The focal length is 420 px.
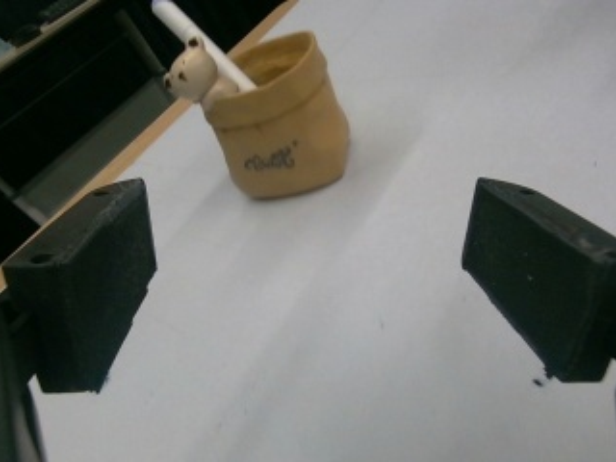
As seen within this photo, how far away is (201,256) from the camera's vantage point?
268 millimetres

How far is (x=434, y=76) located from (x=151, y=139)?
1.096 feet

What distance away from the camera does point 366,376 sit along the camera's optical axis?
0.172 meters

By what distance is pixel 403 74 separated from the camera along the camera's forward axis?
0.326m

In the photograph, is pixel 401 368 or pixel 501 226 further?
pixel 401 368

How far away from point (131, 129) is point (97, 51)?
32.1 centimetres

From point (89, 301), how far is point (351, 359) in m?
0.128

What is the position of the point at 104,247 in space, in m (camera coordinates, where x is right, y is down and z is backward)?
(-0.039, 0.003, -0.079)

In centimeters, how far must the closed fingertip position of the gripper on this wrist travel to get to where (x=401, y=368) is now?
9.3

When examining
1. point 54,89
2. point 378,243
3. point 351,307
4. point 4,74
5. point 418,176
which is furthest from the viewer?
point 54,89

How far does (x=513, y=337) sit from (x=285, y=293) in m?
0.107

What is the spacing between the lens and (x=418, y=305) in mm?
185

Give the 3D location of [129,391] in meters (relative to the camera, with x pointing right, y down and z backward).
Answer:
(-0.094, 0.084, -0.214)

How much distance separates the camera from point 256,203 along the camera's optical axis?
28.5cm

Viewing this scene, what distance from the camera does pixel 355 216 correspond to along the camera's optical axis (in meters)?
0.239

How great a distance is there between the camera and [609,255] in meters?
0.071

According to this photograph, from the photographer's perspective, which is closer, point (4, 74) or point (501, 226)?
point (501, 226)

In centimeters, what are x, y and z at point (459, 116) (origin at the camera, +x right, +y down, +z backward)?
(9.4, -7.1, -26.4)

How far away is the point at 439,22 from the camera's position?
14.21 inches

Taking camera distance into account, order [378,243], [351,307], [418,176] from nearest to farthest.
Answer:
[351,307] → [378,243] → [418,176]

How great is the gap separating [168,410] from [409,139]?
20.7 centimetres

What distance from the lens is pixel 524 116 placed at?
9.47 inches

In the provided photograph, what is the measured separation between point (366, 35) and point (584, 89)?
0.720 feet

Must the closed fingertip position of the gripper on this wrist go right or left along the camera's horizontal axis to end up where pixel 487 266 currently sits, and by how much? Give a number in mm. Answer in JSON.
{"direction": "right", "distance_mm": 43}

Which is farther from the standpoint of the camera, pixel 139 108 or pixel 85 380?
pixel 139 108

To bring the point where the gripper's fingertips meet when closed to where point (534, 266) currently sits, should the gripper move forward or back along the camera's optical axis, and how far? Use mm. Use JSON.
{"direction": "back", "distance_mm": 23}

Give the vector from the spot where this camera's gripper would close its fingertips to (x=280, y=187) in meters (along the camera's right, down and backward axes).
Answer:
(-0.018, -0.023, -0.156)
